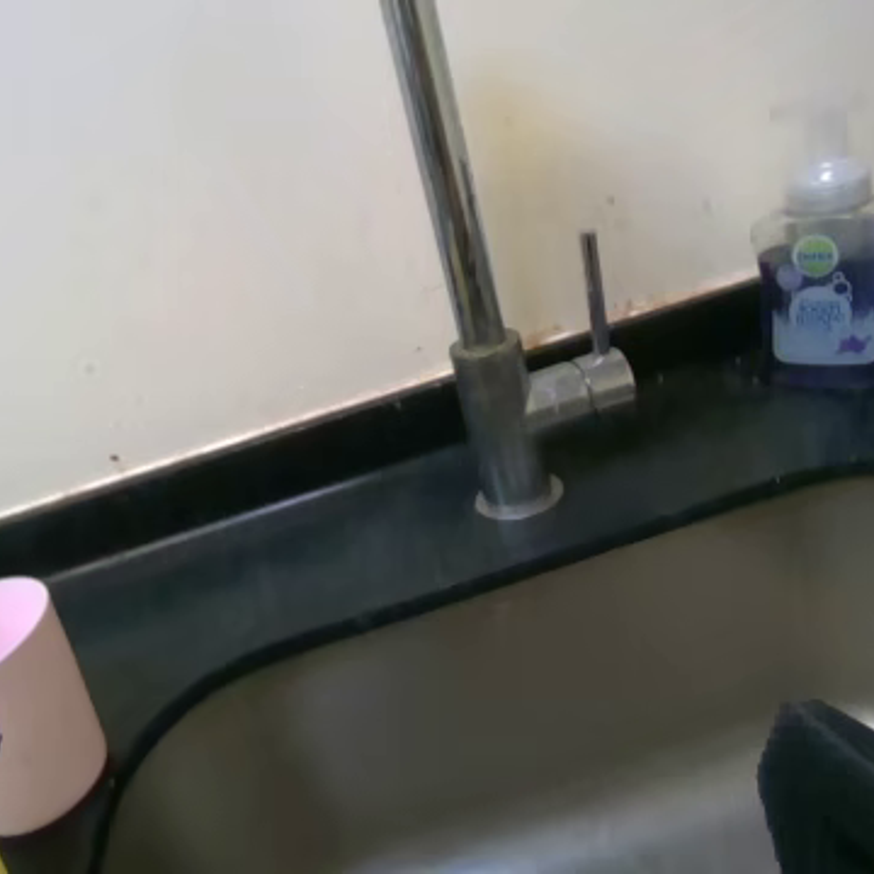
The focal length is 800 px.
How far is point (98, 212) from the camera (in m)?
0.430
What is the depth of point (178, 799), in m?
0.335
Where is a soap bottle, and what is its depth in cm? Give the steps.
Pixel: (836, 280)
Endpoints: (833, 120), (833, 387)
Span in the image = 387 - 120 = 267 px
True span ≈ 14.4 cm
Distance = focal length · true span / span in the image = 800 · 14.4 / 267 = 43.1 cm
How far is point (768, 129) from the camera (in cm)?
46.0
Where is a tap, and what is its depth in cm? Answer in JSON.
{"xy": [435, 171], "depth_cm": 35.6}
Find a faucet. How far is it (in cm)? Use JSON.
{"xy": [443, 243], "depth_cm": 37.1}
